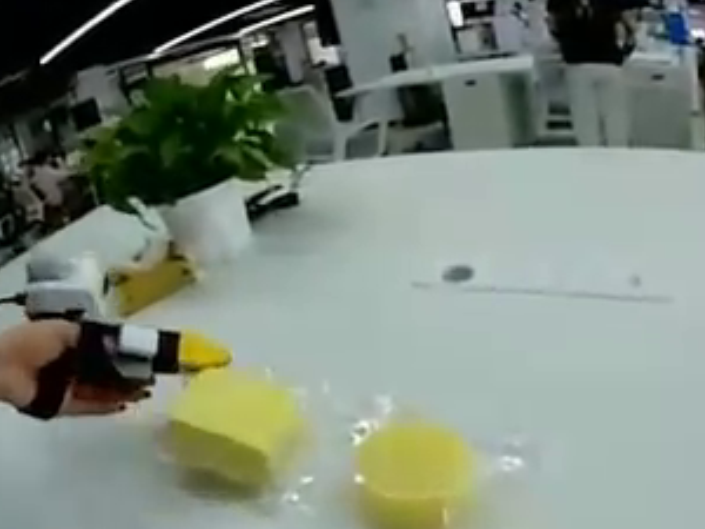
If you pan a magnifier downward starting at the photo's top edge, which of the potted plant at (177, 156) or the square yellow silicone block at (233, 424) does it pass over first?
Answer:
the potted plant
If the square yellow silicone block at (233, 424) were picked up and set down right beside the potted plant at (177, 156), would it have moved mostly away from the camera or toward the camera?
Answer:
away from the camera
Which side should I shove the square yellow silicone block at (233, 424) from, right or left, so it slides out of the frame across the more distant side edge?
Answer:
left
